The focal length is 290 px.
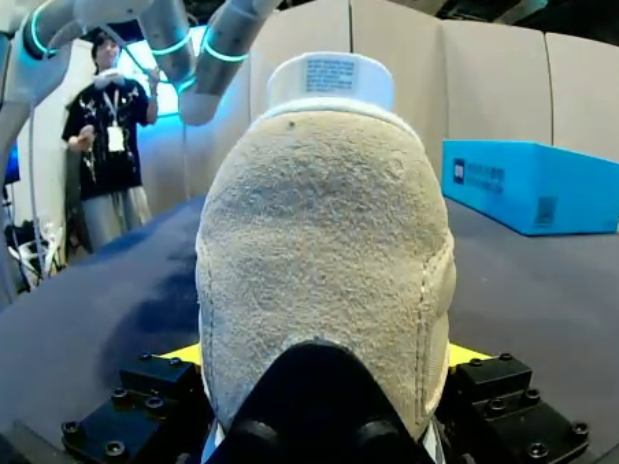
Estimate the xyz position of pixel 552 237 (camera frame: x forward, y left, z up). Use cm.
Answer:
(33.0, -37.5, -0.7)

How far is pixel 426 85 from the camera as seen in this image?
63.02 inches

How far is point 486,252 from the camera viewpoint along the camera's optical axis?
0.971 feet

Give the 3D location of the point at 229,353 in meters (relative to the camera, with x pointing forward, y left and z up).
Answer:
(0.064, 0.020, -0.029)

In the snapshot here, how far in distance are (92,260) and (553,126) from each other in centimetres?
238.3

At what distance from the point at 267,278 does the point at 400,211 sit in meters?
0.04

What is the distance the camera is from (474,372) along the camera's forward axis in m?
0.07

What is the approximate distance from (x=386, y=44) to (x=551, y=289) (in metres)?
1.76

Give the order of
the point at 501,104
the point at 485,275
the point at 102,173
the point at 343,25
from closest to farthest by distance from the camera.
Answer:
the point at 485,275 → the point at 102,173 → the point at 343,25 → the point at 501,104

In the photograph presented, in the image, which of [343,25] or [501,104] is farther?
[501,104]

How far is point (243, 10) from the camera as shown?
39.9cm

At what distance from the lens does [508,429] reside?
4.5cm

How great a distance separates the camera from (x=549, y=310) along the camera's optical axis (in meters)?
0.17

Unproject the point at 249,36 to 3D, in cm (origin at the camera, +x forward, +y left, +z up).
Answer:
(45.0, 11.9, 37.3)

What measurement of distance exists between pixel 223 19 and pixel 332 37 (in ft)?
4.36

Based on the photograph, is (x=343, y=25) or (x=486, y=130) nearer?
(x=343, y=25)

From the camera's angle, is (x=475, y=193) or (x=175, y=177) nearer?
(x=475, y=193)

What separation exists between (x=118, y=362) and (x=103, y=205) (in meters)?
1.43

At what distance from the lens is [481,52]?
1.45m

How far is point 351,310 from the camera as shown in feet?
0.20

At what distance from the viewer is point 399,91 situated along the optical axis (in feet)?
5.13

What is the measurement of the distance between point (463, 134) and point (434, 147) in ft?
0.82

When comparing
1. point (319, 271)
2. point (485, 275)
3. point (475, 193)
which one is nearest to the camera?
point (319, 271)
